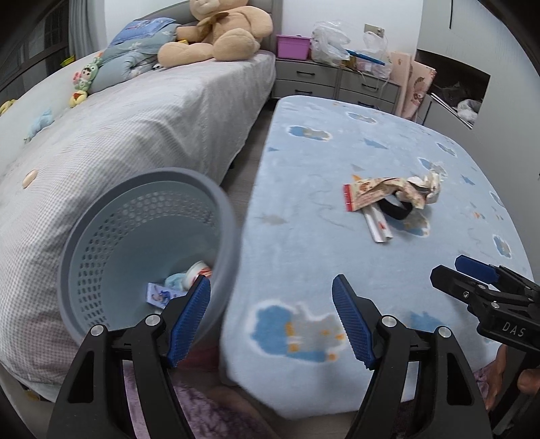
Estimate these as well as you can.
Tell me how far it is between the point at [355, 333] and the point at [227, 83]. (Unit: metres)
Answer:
0.783 m
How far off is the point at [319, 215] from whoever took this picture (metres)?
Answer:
0.244 m
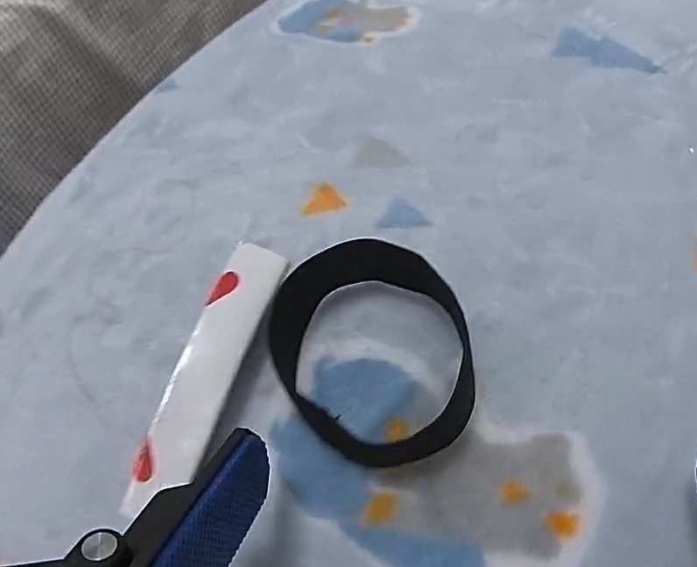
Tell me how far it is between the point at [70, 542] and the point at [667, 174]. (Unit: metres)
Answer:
0.229 m
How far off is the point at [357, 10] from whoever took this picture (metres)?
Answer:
0.276 m
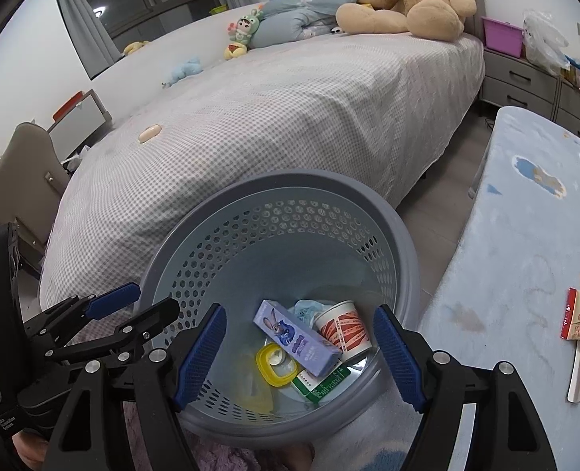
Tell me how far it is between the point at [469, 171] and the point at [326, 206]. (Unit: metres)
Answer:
0.855 m
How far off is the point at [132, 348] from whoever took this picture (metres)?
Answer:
0.103 m
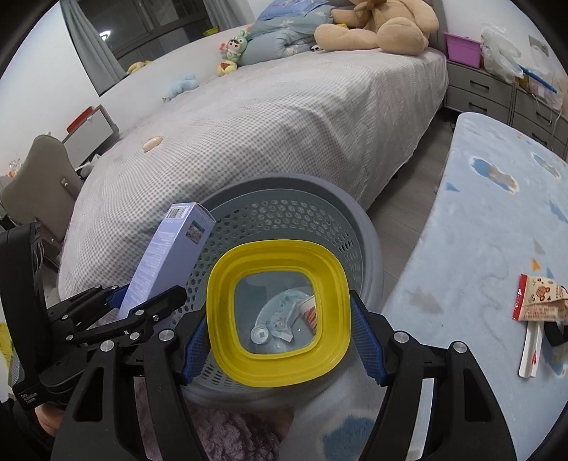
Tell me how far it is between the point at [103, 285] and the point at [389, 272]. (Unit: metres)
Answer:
0.674 m
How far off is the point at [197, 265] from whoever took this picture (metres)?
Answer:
0.301 m
